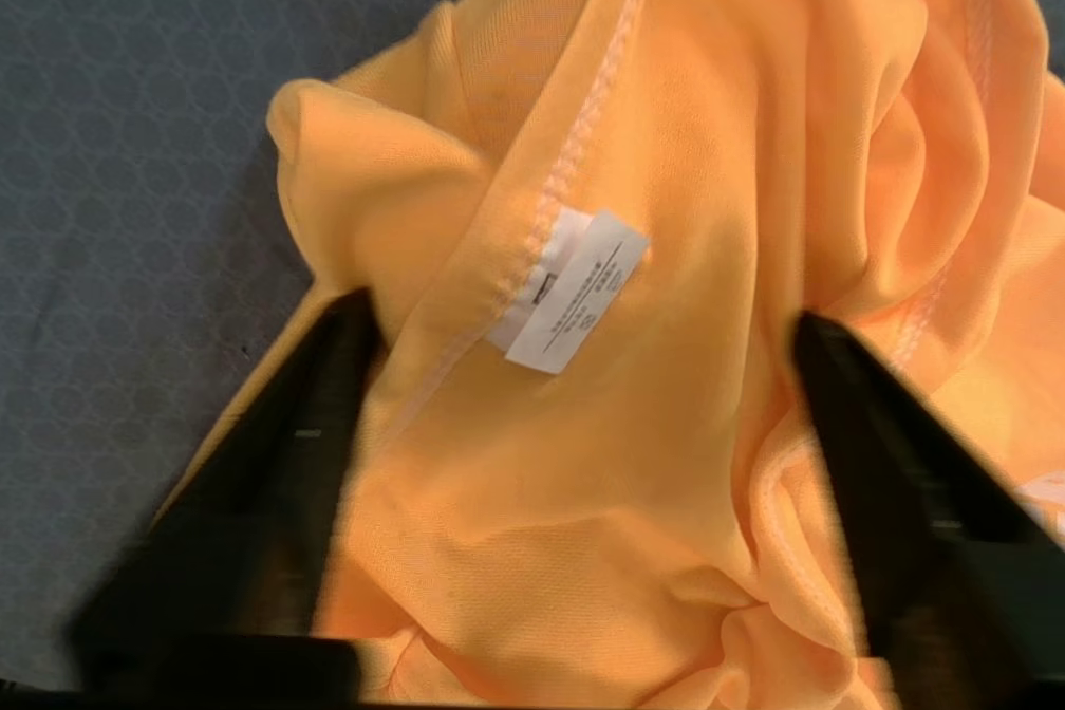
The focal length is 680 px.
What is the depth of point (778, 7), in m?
0.110
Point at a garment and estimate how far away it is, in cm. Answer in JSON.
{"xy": [807, 113], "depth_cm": 11.6}
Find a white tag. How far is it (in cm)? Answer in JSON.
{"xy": [611, 248], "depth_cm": 10.0}
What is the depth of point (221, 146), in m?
0.130
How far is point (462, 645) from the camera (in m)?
0.131
